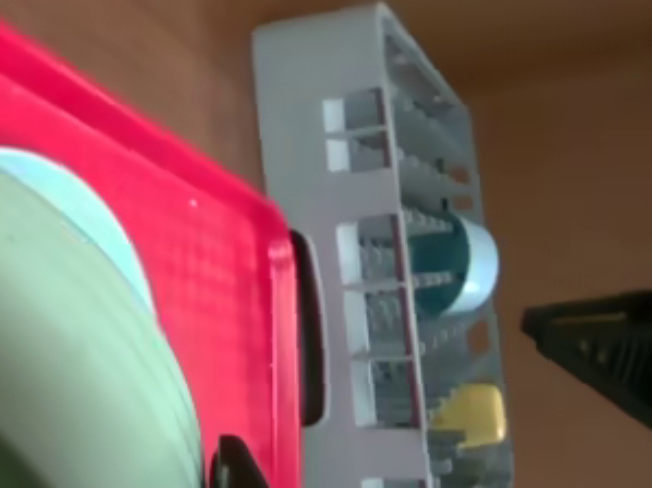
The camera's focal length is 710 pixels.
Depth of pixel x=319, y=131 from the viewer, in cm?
53.9 cm

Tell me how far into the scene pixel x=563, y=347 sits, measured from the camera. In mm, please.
401 mm

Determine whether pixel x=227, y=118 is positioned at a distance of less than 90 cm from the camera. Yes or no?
Yes

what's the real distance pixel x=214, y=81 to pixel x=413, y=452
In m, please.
0.294 m

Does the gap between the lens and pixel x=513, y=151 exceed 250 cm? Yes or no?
No

